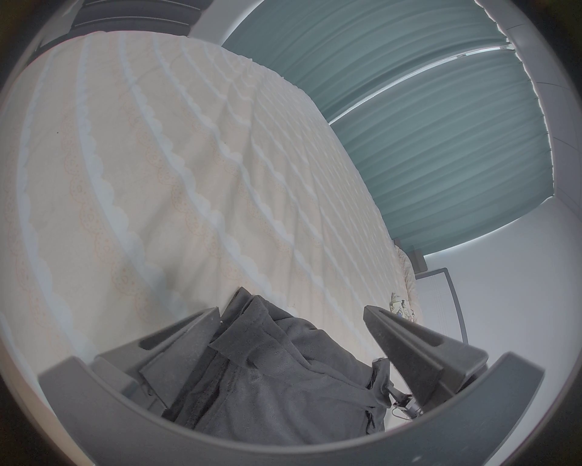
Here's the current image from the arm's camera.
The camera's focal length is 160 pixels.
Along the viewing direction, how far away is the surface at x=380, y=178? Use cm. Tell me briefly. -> It's about 134.8 centimeters away.
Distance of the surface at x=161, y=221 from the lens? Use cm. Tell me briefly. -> It's 11.1 centimeters away.
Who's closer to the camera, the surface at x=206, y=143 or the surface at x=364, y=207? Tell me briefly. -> The surface at x=206, y=143 is nearer the lens.
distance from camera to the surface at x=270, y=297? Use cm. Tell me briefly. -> About 17.0 centimeters from the camera.
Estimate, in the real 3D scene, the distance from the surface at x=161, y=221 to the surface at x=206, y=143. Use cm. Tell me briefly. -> Around 11.8 centimeters.
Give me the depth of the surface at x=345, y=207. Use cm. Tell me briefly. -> Looks like 48.5 centimeters.
